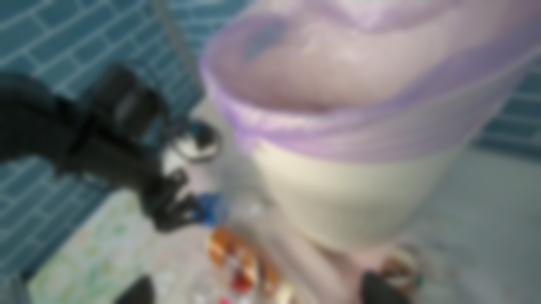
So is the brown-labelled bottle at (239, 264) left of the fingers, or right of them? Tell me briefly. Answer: Confirmed: left.
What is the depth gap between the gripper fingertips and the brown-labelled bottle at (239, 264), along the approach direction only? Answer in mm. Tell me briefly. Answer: 169 mm more.
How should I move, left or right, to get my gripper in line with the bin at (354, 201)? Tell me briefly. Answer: Right, that's it.
